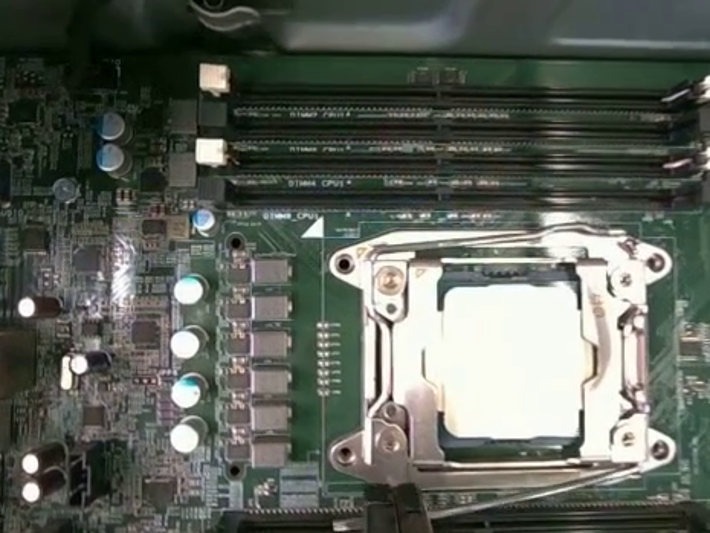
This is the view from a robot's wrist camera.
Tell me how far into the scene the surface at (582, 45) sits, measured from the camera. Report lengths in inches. 6.9
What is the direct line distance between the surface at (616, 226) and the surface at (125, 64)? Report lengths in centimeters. 15.4
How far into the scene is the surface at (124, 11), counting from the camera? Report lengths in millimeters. 156
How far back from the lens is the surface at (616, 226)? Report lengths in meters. 0.179
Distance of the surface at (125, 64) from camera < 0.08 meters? No
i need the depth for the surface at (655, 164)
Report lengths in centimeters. 18.0
